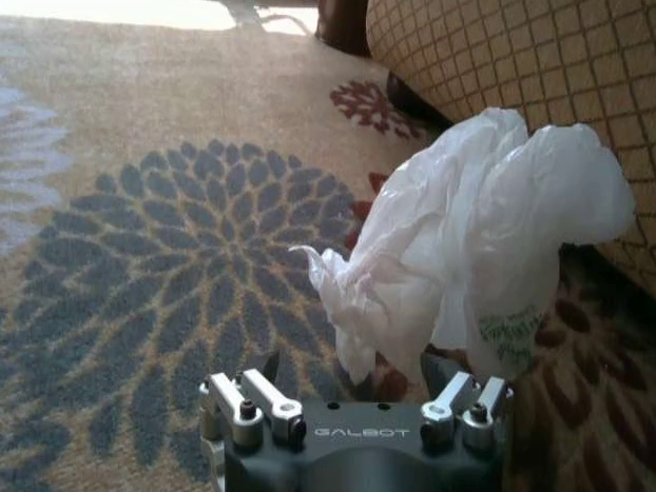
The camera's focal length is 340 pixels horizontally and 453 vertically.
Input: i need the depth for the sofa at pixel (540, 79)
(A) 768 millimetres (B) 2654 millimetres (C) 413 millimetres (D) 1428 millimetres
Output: (C) 413 millimetres
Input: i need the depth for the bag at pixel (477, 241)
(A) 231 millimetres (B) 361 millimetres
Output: (A) 231 millimetres
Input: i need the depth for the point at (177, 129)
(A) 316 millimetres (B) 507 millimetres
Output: (B) 507 millimetres
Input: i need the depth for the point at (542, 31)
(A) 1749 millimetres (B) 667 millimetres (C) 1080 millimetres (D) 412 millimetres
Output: (D) 412 millimetres
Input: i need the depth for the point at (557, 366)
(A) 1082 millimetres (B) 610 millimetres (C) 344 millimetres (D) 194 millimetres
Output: (C) 344 millimetres
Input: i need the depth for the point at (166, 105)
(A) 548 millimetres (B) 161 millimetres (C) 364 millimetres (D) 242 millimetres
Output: (A) 548 millimetres
